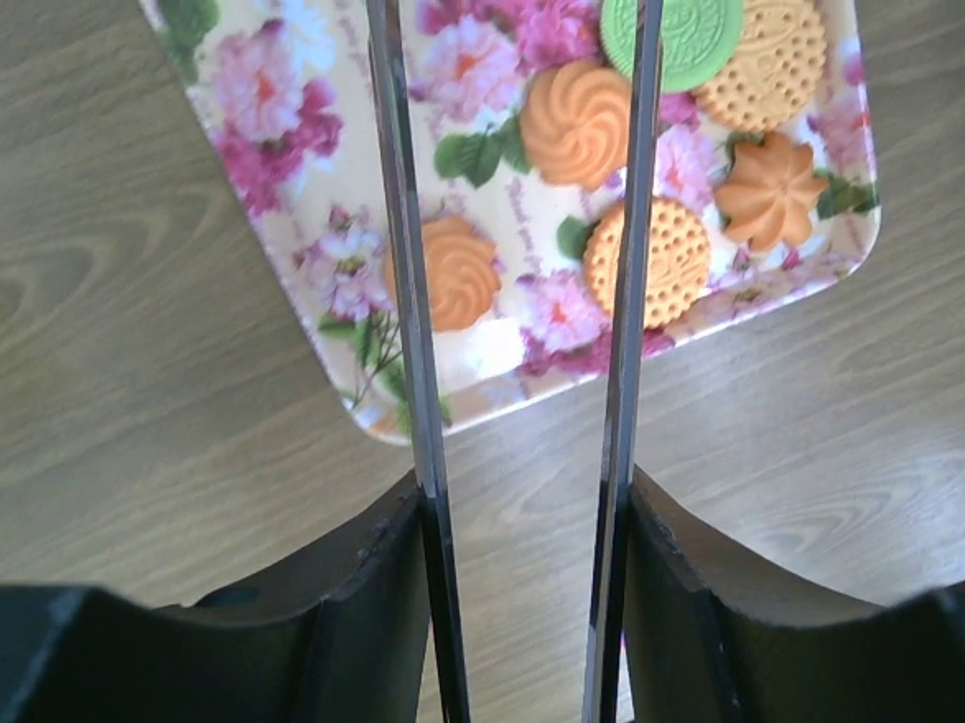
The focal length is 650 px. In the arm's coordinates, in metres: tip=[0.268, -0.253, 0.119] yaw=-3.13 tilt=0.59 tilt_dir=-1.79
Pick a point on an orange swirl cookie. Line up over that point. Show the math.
Orange swirl cookie: at (577, 111)
Going straight down, the gripper lands at: (485, 362)
Gap right in the image ≈ 0.031 m
Gap up in the image ≈ 0.089 m
Image right, in the arm's axes = (cos(yaw), sin(yaw)) = (cos(-3.13), sin(-3.13)) = (-1.000, -0.012)
Image up, in the arm's axes = (-sin(yaw), cos(yaw)) = (0.012, -1.000)
Move = gap right × image right + gap up × image up = 0.031 × (-1.000, -0.012) + 0.089 × (0.012, -1.000) = (-0.030, -0.089) m
Goal = tip + move = (0.268, -0.253) + (-0.030, -0.089) = (0.238, -0.342) m
Length of the move = √((-0.030)² + (-0.089)²) = 0.094 m
Lined up to begin with (within 0.02 m)? 0.094 ≥ 0.02, so no
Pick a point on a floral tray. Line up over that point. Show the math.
Floral tray: at (272, 69)
Going straight down, the gripper lands at: (485, 362)
Gap right in the image ≈ -0.067 m
Gap up in the image ≈ 0.102 m
Image right, in the arm's axes = (cos(yaw), sin(yaw)) = (cos(-3.13), sin(-3.13)) = (-1.000, -0.012)
Image up, in the arm's axes = (-sin(yaw), cos(yaw)) = (0.012, -1.000)
Move = gap right × image right + gap up × image up = -0.067 × (-1.000, -0.012) + 0.102 × (0.012, -1.000) = (0.068, -0.101) m
Goal = tip + move = (0.268, -0.253) + (0.068, -0.101) = (0.336, -0.354) m
Length of the move = √(0.068² + (-0.101)²) = 0.122 m
Lined up to begin with (within 0.02 m)? 0.122 ≥ 0.02, so no
